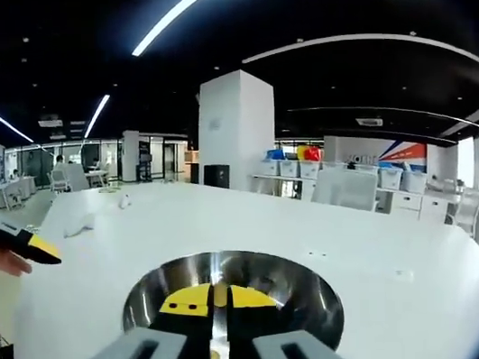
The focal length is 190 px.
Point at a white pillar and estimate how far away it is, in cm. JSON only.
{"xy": [235, 102], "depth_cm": 280.6}
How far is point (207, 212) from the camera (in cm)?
77.3
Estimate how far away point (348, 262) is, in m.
0.335
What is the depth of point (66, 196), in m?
1.115
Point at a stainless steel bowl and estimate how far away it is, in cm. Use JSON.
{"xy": [314, 309], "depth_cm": 13.7}
